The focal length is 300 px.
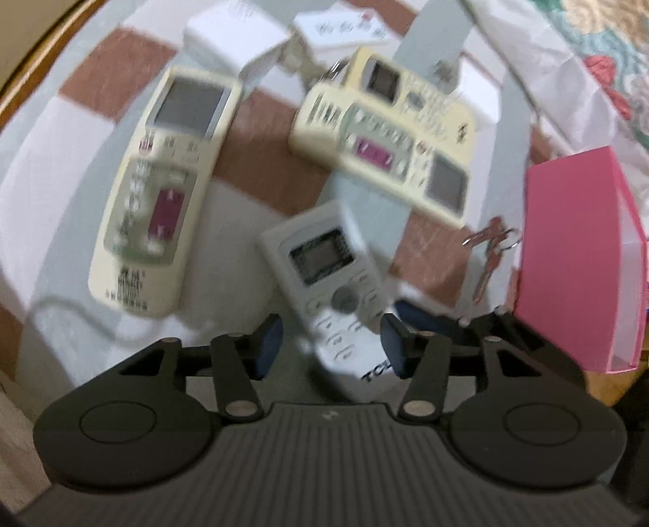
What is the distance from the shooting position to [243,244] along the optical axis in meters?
0.163

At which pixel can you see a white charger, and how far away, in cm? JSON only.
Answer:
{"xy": [227, 36], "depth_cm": 13.9}

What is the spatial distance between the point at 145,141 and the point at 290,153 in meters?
0.085

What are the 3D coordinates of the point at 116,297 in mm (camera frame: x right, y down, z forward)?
(-105, 23, 123)

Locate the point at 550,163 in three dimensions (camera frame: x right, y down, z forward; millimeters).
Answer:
(230, -92, 243)

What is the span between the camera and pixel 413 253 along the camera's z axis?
0.675ft

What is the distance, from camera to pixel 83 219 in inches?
5.09

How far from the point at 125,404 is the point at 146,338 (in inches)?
3.94

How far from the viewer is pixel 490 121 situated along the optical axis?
0.729ft

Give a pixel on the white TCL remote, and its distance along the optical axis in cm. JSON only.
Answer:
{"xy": [336, 283], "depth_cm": 16.5}

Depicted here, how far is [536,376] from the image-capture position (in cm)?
6.4

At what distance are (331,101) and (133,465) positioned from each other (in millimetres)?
191

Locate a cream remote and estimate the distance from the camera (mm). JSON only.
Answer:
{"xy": [162, 190], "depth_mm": 135}

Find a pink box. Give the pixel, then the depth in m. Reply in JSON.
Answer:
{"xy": [575, 264], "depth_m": 0.197}

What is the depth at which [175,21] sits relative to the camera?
15.0cm

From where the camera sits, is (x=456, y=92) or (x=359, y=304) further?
(x=456, y=92)

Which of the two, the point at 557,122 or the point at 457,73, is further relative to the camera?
the point at 557,122

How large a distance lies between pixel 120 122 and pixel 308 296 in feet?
0.500

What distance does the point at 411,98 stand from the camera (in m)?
0.198

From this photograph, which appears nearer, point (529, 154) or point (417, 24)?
point (417, 24)

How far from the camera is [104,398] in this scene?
53 millimetres
